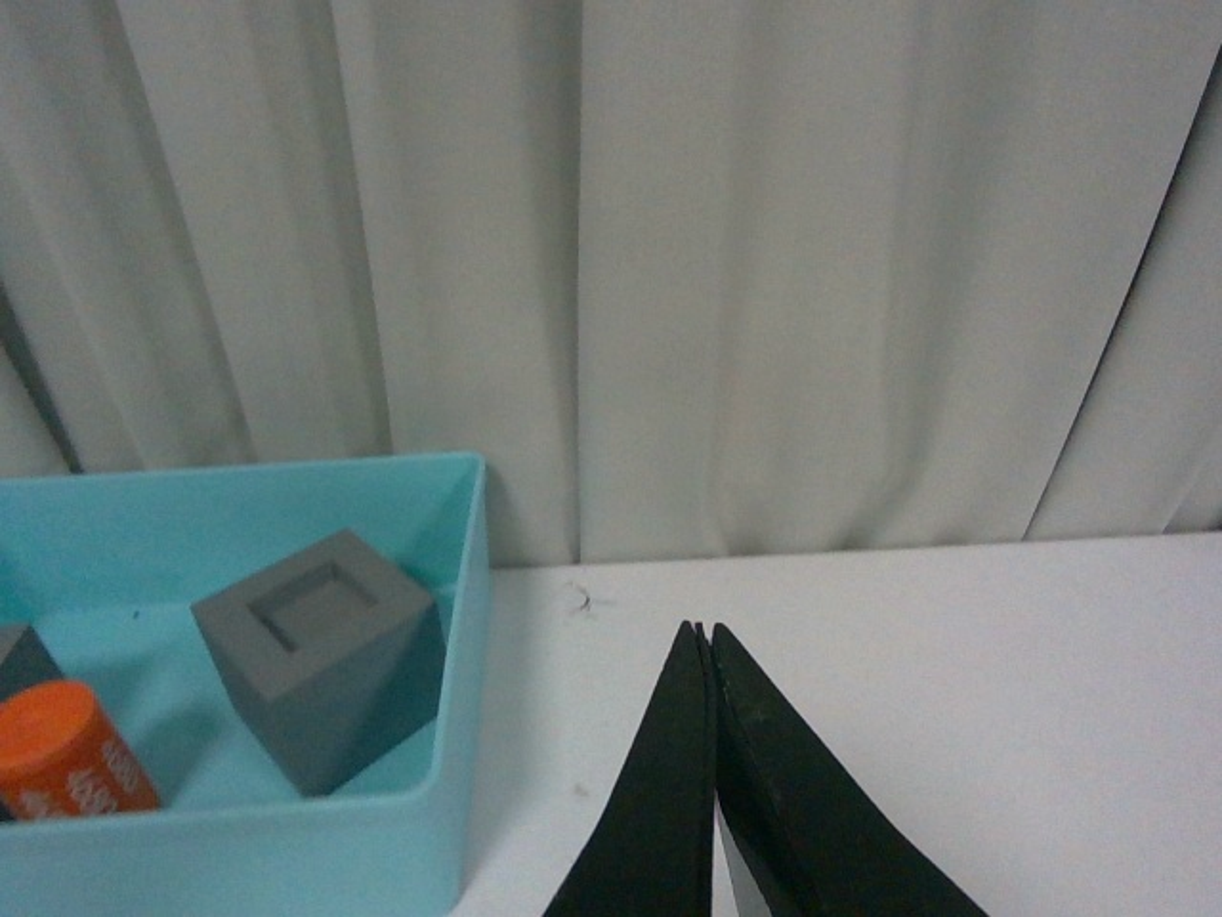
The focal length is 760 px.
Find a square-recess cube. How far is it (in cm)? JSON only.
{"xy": [325, 640], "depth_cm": 36.3}
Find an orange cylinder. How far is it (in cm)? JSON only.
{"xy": [65, 763], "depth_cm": 31.7}
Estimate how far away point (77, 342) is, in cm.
42.9
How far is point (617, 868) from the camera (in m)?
0.062
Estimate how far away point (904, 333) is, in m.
0.445
